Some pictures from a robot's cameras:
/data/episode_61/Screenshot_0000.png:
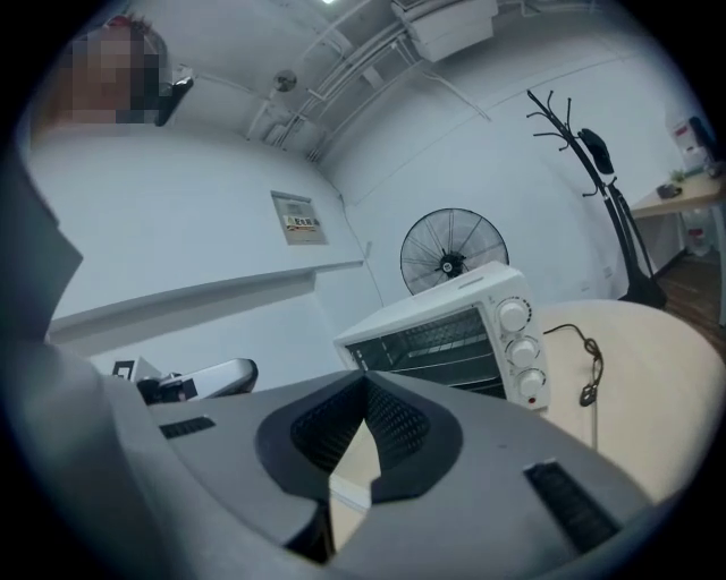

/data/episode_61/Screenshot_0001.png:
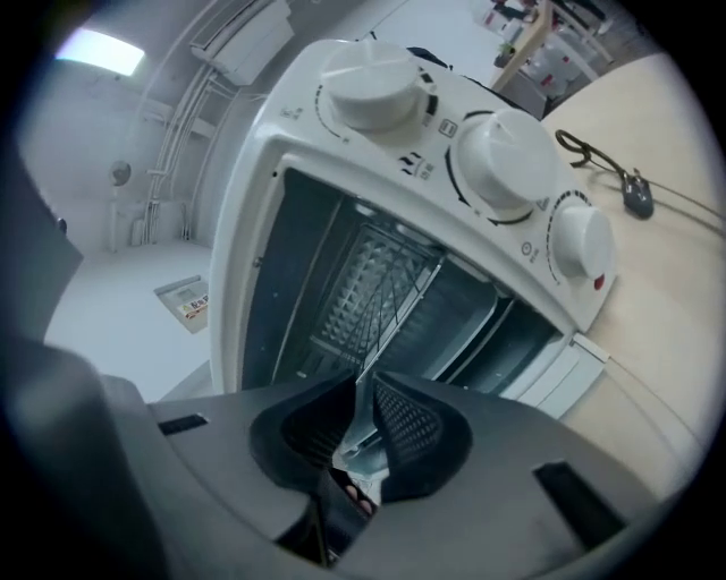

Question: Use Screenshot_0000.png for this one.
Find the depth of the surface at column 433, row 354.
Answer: roughly 51.4 cm

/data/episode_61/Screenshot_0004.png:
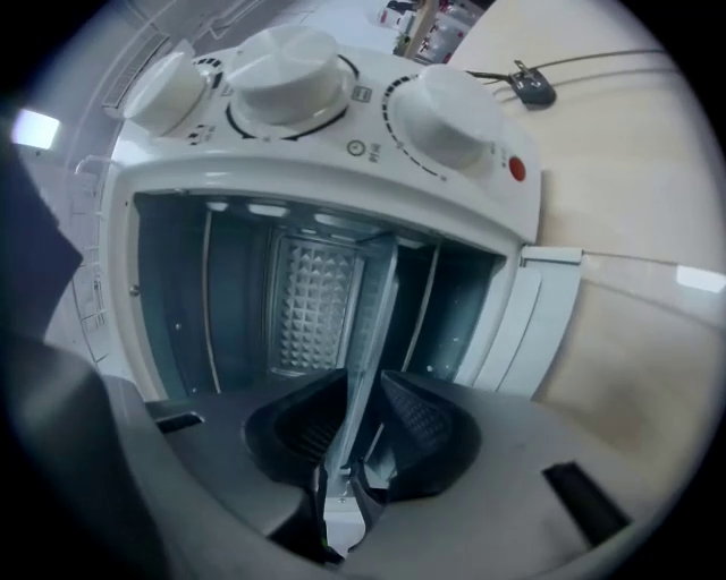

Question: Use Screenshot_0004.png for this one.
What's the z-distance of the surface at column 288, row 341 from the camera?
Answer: roughly 31.4 cm

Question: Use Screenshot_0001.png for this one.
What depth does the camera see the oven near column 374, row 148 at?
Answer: roughly 5.8 cm

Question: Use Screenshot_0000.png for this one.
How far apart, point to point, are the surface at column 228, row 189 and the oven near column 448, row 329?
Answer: roughly 155.8 cm

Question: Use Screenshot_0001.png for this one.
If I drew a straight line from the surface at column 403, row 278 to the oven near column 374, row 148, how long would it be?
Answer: roughly 27.1 cm

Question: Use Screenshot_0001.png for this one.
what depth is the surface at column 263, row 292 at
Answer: roughly 11.7 cm

